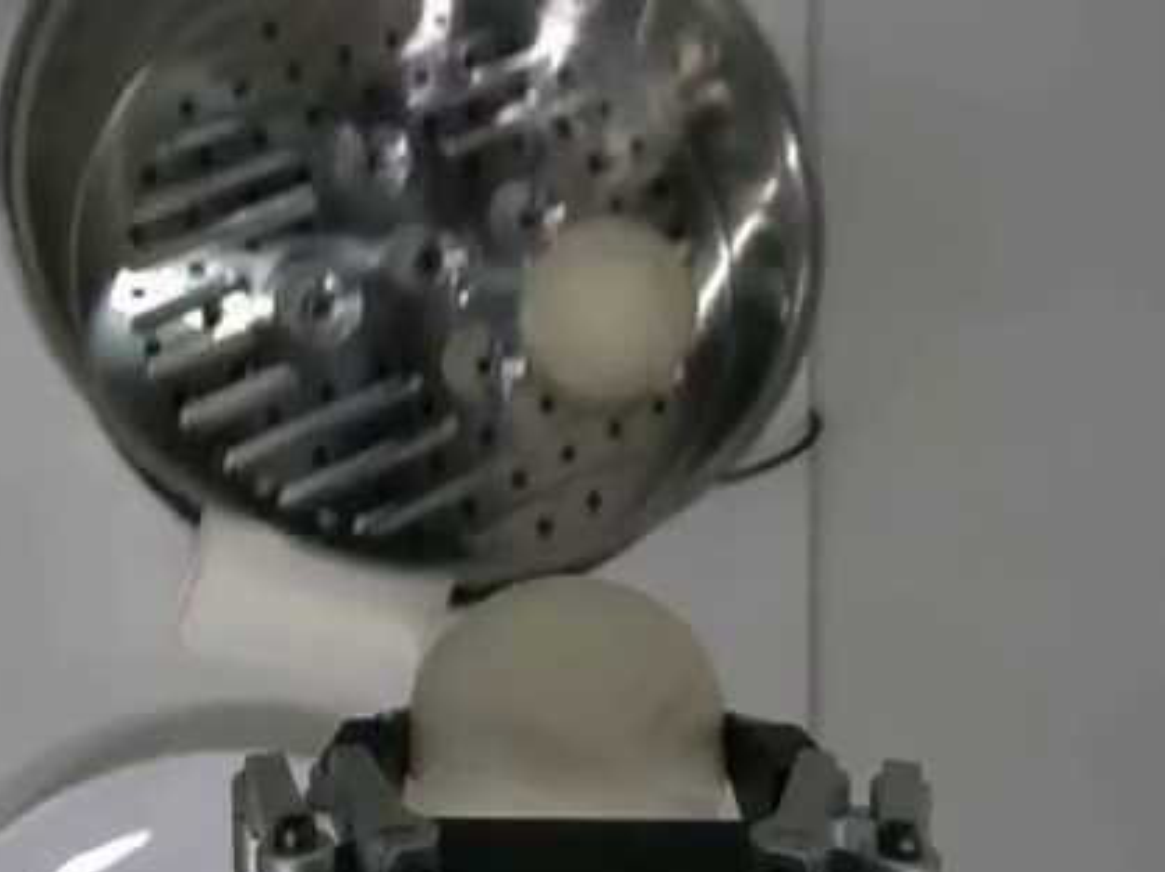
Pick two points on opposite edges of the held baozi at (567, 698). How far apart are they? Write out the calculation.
Physical span ≈ 7.9 cm
Edge pixels: (412, 696), (721, 701)
Apparent span = √((721 - 412)² + (701 - 696)²) = 309 px
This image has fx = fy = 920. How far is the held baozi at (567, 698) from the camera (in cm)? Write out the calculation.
Distance = focal length · physical span / apparent span = 920 · 7.9 / 309 = 23.5 cm
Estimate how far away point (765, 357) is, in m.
0.350
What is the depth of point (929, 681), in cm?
56.2
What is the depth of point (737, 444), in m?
0.325
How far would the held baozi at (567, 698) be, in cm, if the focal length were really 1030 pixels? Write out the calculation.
Distance = focal length · physical span / apparent span = 1030 · 7.9 / 309 = 26.3 cm
